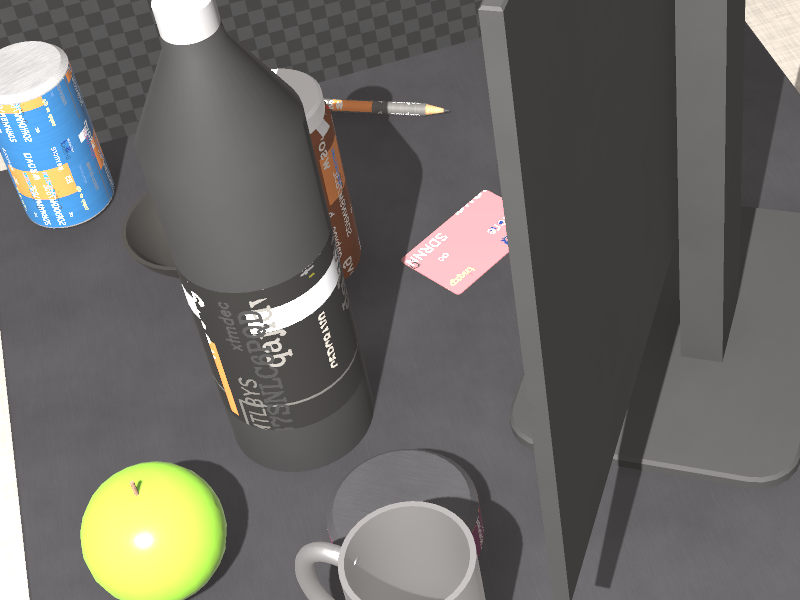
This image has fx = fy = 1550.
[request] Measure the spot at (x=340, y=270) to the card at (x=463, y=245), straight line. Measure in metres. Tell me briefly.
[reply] Estimated: 0.191m.
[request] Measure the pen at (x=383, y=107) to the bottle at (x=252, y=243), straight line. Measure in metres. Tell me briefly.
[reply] Estimated: 0.372m.
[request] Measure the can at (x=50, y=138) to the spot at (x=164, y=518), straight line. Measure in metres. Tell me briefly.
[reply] Estimated: 0.334m.
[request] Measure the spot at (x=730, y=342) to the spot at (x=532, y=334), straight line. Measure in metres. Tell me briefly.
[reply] Estimated: 0.385m.
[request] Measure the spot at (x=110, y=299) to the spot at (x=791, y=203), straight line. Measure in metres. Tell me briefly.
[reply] Estimated: 0.459m.
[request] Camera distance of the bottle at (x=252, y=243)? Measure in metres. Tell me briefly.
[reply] 0.792m, roughly.
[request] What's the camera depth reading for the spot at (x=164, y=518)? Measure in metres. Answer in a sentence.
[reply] The spot at (x=164, y=518) sits about 0.829m away.
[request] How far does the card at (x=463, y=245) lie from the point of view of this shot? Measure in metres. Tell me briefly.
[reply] 1.039m from the camera.
